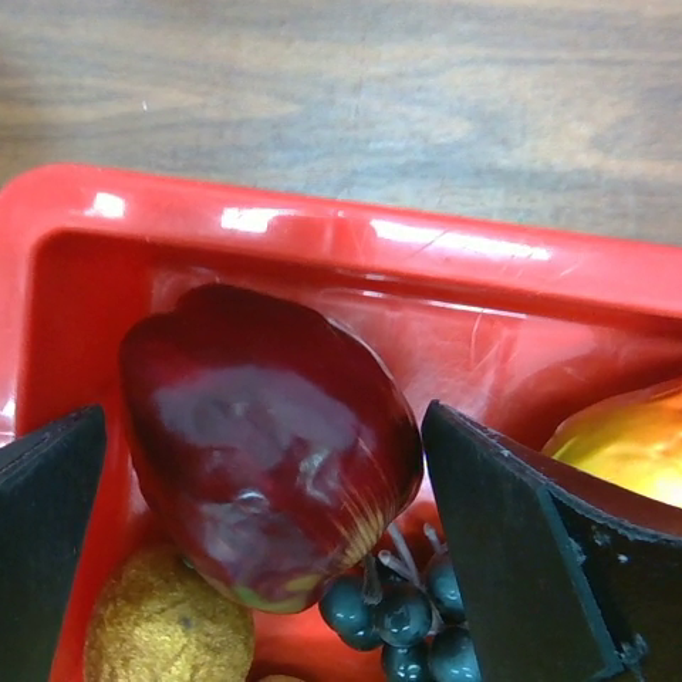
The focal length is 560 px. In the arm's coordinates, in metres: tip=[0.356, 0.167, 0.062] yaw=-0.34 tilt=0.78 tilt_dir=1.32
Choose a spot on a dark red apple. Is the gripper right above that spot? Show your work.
Dark red apple: at (269, 441)
Where the gripper would land: (261, 417)
Error right in the image: about 0.004 m
Error up in the image: about 0.000 m
Image right, in the arm's axes = (cos(yaw), sin(yaw)) = (cos(-0.34), sin(-0.34)) = (0.943, -0.333)
Image up, in the arm's axes = (-sin(yaw), cos(yaw)) = (0.333, 0.943)
Move = error right * image right + error up * image up = 0.004 * (0.943, -0.333) + 0.000 * (0.333, 0.943) = (0.004, -0.001) m
Goal = tip + move = (0.356, 0.167) + (0.004, -0.001) = (0.360, 0.166) m
Length of the move = sqrt(0.004^2 + (-0.001)^2) = 0.004 m
Lined up (within 0.02 m)? 0.004 < 0.02, so yes
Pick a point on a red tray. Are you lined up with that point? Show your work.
Red tray: at (228, 213)
Where the gripper would land: (261, 417)
Error right in the image: about -0.004 m
Error up in the image: about 0.050 m
Image right, in the arm's axes = (cos(yaw), sin(yaw)) = (cos(-0.34), sin(-0.34)) = (0.943, -0.333)
Image up, in the arm's axes = (-sin(yaw), cos(yaw)) = (0.333, 0.943)
Move = error right * image right + error up * image up = -0.004 * (0.943, -0.333) + 0.050 * (0.333, 0.943) = (0.013, 0.048) m
Goal = tip + move = (0.356, 0.167) + (0.013, 0.048) = (0.369, 0.215) m
Length of the move = sqrt(0.013^2 + 0.048^2) = 0.050 m
Lined up (within 0.02 m)? 0.050 >= 0.02, so no
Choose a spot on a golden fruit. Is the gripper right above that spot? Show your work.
Golden fruit: at (171, 625)
Where the gripper would land: (261, 417)
Error right in the image: about -0.028 m
Error up in the image: about -0.066 m
Image right, in the arm's axes = (cos(yaw), sin(yaw)) = (cos(-0.34), sin(-0.34)) = (0.943, -0.333)
Image up, in the arm's axes = (-sin(yaw), cos(yaw)) = (0.333, 0.943)
Move = error right * image right + error up * image up = -0.028 * (0.943, -0.333) + (-0.066) * (0.333, 0.943) = (-0.048, -0.053) m
Goal = tip + move = (0.356, 0.167) + (-0.048, -0.053) = (0.308, 0.114) m
Length of the move = sqrt((-0.048)^2 + (-0.053)^2) = 0.072 m
Lined up (within 0.02 m)? 0.072 >= 0.02, so no
